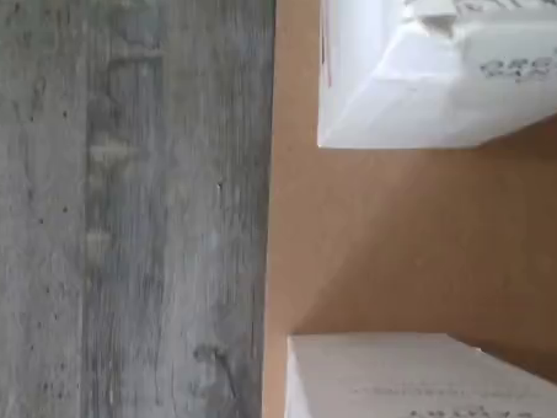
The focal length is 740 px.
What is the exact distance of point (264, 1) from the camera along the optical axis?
1.262 feet

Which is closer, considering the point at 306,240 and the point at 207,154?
the point at 306,240

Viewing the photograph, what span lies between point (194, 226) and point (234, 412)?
9.7 cm

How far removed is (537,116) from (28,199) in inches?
10.02

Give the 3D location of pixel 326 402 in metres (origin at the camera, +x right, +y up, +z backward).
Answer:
(0.011, -0.043, -0.164)

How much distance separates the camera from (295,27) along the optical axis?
314 mm

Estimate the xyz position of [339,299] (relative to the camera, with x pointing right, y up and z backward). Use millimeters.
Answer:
(26, -38, -308)

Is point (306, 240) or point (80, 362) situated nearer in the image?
point (306, 240)

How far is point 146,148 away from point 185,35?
0.201ft

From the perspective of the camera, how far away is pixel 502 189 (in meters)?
0.311

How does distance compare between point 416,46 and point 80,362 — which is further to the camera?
point 80,362

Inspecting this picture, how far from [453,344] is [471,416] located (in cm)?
12.3

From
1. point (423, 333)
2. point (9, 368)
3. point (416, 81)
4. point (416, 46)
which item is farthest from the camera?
point (9, 368)

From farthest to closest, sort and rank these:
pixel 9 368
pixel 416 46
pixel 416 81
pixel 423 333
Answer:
pixel 9 368
pixel 423 333
pixel 416 81
pixel 416 46

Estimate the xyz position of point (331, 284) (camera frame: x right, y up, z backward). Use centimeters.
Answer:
(2.2, -3.2, -30.9)

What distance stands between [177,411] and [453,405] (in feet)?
0.783

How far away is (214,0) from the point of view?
38.3 cm

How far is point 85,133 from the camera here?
377 mm

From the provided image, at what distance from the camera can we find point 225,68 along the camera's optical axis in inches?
15.04

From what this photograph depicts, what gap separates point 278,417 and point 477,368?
0.370 ft

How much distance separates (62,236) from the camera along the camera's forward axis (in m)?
0.374

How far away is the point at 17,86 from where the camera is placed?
0.375 m

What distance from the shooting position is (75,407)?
37.1cm
